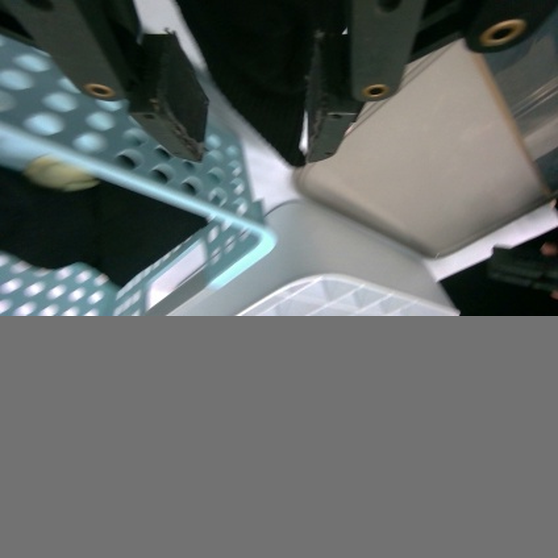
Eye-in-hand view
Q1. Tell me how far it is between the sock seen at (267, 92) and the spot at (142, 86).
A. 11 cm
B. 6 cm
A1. A. 11 cm

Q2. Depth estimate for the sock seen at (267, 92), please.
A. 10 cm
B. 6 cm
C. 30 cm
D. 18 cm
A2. D. 18 cm

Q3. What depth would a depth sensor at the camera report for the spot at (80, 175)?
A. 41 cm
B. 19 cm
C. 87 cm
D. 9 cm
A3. B. 19 cm

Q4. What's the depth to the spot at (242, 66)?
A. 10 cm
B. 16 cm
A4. B. 16 cm

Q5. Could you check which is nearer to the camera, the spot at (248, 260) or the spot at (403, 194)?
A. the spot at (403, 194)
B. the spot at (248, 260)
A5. B. the spot at (248, 260)

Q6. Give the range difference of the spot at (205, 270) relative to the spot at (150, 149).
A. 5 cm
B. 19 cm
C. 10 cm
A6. A. 5 cm

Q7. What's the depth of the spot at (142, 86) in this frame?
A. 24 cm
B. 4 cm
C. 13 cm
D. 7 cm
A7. D. 7 cm

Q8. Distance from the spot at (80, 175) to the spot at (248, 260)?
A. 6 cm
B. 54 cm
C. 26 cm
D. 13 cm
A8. D. 13 cm

